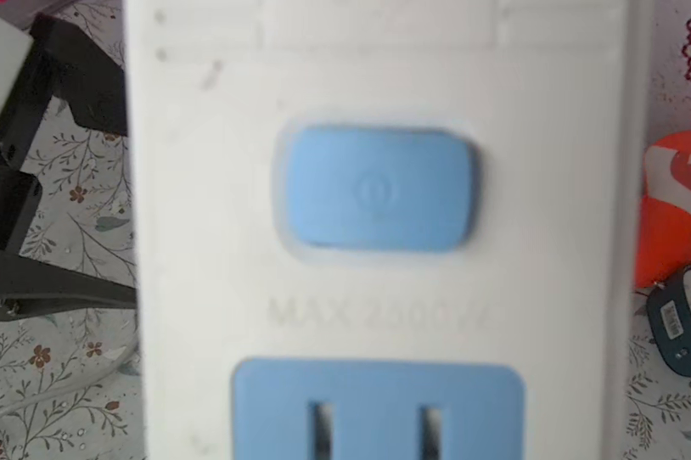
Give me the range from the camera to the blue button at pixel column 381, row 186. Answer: Its depth is about 58 mm.
